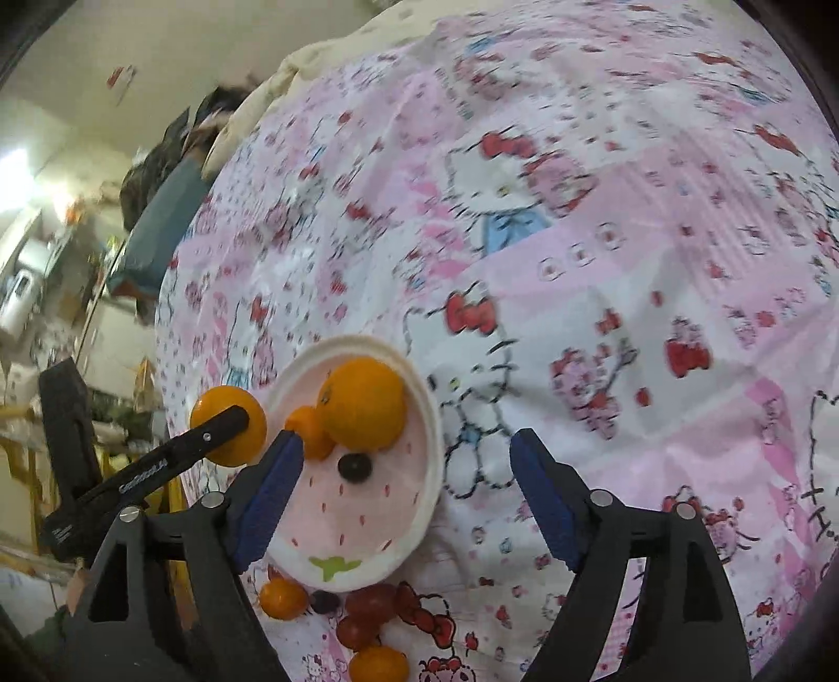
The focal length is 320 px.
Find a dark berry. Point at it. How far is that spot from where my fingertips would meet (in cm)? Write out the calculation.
Where the fingertips would meet: pixel (409, 438), depth ~ 12.9 cm
Dark berry: pixel (355, 467), depth ~ 21.8 cm
Ahead = object depth - fingertip depth = 21.8 - 12.9 = 8.9 cm
Right of the fingertips ~ -3.8 cm
Down from the fingertips ~ 4.7 cm
Distance = sqrt(ahead**2 + right**2 + down**2) = sqrt(8.9**2 + (-3.8)**2 + 4.7**2) = 10.8 cm
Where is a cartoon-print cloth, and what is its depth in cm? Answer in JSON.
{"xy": [603, 294], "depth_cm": 15.4}
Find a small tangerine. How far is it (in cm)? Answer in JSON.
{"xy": [310, 433], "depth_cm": 23.6}
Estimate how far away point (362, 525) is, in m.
0.210
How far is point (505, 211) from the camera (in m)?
0.216
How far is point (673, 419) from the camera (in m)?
0.124
